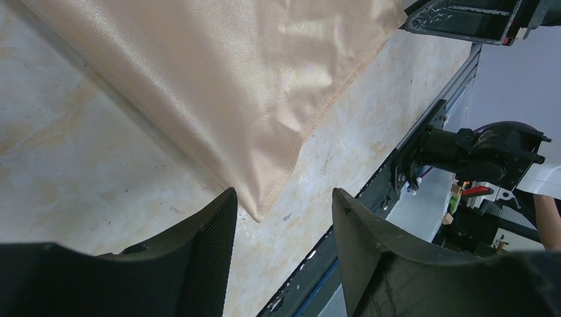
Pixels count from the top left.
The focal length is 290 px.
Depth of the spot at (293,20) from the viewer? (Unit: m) Around 0.194 m.
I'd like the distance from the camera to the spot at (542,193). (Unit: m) I'd say 0.369 m.
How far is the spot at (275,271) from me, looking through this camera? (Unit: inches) Maybe 11.1 in.
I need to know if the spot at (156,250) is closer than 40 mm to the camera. no
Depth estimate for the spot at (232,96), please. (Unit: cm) 17.7 cm, roughly.
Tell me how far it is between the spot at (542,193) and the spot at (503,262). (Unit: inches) approx 17.9 in
